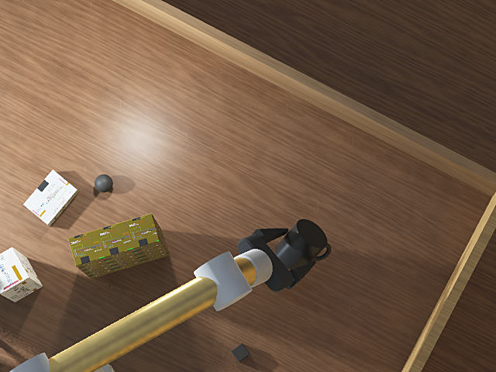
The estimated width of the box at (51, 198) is 0.3 ft.
